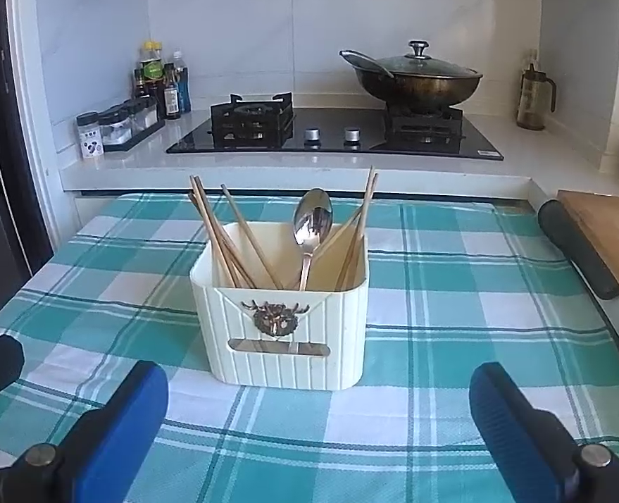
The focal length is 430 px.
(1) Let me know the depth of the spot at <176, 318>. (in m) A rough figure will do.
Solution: Looks like 0.53 metres.
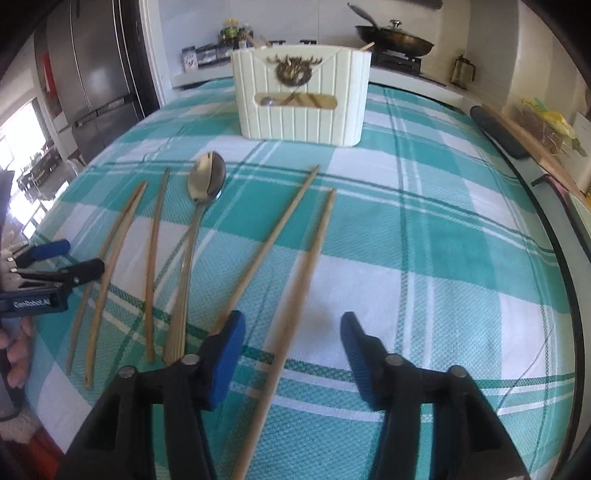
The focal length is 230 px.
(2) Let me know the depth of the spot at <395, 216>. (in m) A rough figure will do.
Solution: Looks like 0.18 metres.
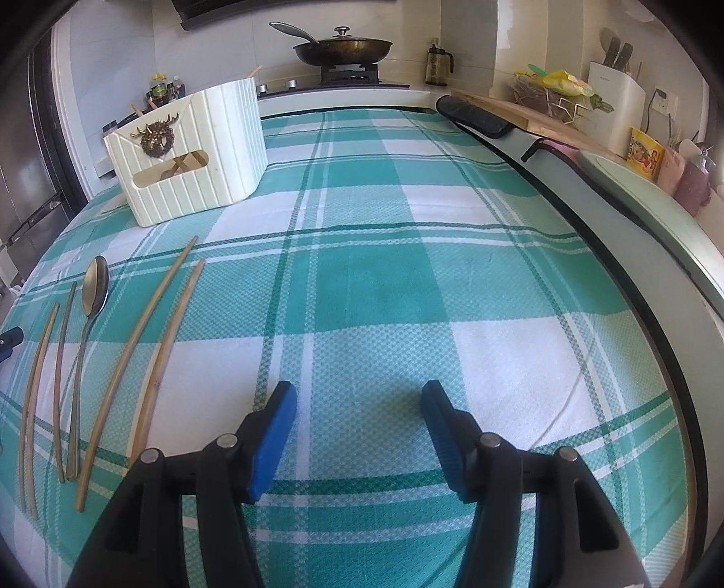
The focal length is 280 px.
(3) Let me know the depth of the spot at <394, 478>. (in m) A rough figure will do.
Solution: Looks like 0.10 metres.
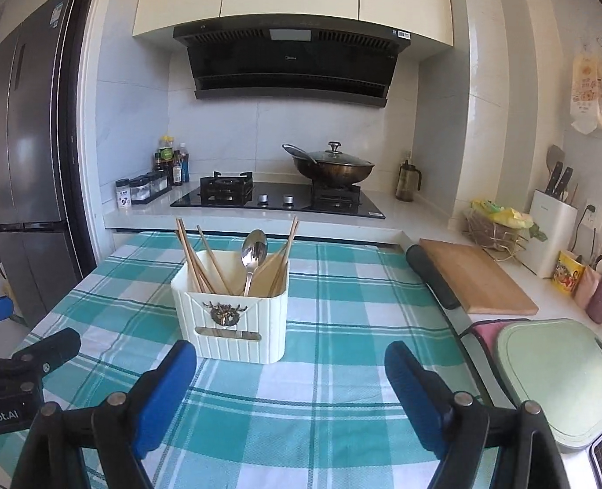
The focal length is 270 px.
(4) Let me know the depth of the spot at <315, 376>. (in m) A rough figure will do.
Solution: Looks like 0.36 metres.
